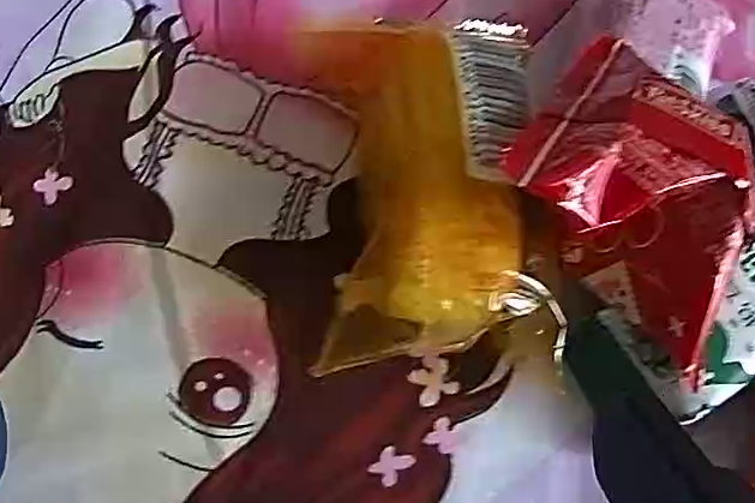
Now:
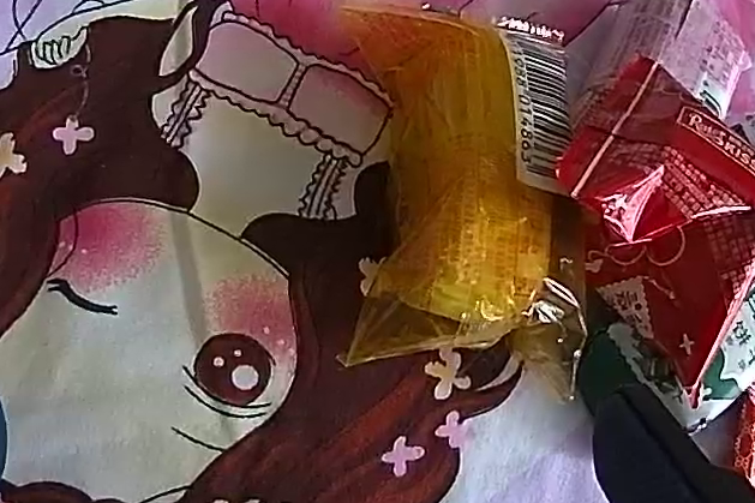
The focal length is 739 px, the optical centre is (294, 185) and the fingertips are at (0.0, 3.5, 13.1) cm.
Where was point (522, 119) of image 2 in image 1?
[470, 115]
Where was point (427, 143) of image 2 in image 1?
[380, 151]
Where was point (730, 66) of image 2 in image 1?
[704, 34]
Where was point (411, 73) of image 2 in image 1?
[364, 86]
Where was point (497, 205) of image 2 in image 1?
[448, 204]
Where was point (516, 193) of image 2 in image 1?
[470, 190]
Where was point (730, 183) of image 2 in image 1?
[696, 152]
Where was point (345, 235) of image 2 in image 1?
[319, 253]
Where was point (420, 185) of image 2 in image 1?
[378, 193]
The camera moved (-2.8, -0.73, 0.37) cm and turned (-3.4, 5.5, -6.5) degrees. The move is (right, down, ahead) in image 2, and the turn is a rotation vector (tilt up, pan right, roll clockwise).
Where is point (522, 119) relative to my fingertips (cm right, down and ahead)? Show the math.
In image 1: (470, 115)
Lens distortion: small
Corrected for the turn = (470, 115) rotated by (3.4, -5.5, 6.5) degrees = (407, 88)
Shift in x = 407 − 522 = -115 px
Pixels from centre = 407 − 294 = 113 px
Depth = (focal length × move right − pixels from centre × move ahead) / shift = (739 × (-2.8) − 113 × 0.37) / (-115) = (-2069.2 − 41.81) / (-115) = -2111.01 / (-115) = 18.4 cm
Right of the camera ≈ 5.9 cm
Down from the camera ≈ -1.7 cm
From the fingertips = (right, down, depth) − fingertips = (5.9, -1.7, 18.4) − (0.0, 3.5, 13.1) = (5.9, -5.2, 5.3) cm
Would the fingertips close on that exact spot? no
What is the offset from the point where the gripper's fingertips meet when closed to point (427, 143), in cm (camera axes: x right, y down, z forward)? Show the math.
In image 1: (380, 151)
Lens distortion: small
Corrected for the turn = (380, 151) rotated by (3.4, -5.5, 6.5) degrees = (315, 113)
Shift in x = 315 − 427 = -112 px
Pixels from centre = 315 − 294 = 21 px
Depth = (focal length × move right − pixels from centre × move ahead) / shift = (739 × (-2.8) − 21 × 0.37) / (-112) = (-2069.2 − 7.77) / (-112) = -2076.97 / (-112) = 18.5 cm
Right of the camera = (x − centre x) × depth / focal length = (427 − 294) × 18.5 / 739 = 3.3 cm
Down from the camera = (y − centre y) × depth / focal length = (143 − 185) × 18.5 / 739 = -1.1 cm
From the fingertips = (right, down, depth) − fingertips = (3.3, -1.1, 18.5) − (0.0, 3.5, 13.1) = (3.3, -4.6, 5.4) cm
Would the fingertips close on that exact spot? no
